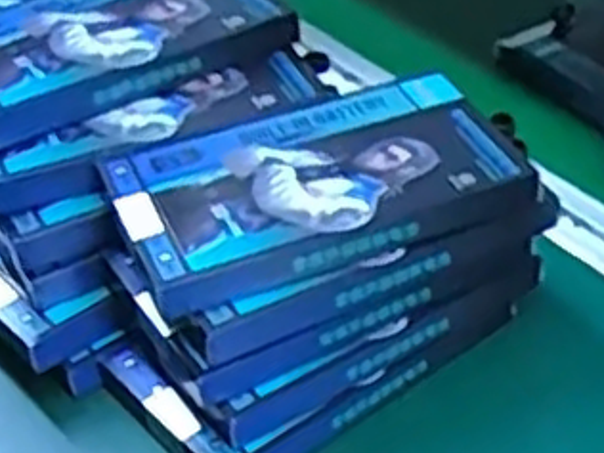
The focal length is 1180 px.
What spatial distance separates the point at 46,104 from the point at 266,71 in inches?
4.10

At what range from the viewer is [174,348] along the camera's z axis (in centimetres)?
47.0

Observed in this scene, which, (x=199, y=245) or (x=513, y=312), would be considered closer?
(x=199, y=245)

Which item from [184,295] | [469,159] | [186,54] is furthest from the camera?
[186,54]

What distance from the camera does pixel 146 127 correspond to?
526 mm

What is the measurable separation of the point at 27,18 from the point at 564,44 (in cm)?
30.4

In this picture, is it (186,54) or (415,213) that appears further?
(186,54)

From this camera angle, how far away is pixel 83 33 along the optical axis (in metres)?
0.559

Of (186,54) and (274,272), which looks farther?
(186,54)

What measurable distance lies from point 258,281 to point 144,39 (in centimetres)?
15.3

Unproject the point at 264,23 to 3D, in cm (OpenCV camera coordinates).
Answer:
(-1.7, -9.4, 56.2)

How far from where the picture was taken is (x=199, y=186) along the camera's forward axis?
19.37 inches

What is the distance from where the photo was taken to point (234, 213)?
0.469 m

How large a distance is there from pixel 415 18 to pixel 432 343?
101.7 centimetres

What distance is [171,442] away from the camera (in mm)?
480

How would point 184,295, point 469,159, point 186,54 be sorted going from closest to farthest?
point 184,295 → point 469,159 → point 186,54

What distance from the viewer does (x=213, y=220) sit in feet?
1.536

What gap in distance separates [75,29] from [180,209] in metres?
0.128

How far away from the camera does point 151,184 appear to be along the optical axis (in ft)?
1.625

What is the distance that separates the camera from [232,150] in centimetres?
50.9

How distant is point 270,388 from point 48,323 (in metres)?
0.112

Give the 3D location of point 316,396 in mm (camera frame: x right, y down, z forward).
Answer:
(6, 69, 476)

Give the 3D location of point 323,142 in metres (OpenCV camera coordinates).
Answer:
(0.009, -0.036, 0.511)
